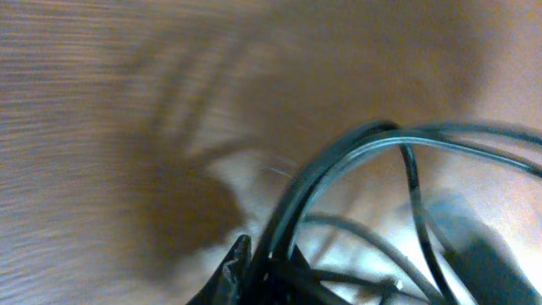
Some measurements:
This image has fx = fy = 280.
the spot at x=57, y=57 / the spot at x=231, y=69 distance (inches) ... 2.0
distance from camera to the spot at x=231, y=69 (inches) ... 3.8
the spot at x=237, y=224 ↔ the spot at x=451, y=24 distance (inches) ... 6.2
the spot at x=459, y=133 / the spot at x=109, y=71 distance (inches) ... 7.4
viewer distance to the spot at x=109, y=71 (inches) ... 3.1
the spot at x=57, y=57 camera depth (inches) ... 2.9
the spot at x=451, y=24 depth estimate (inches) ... 6.0
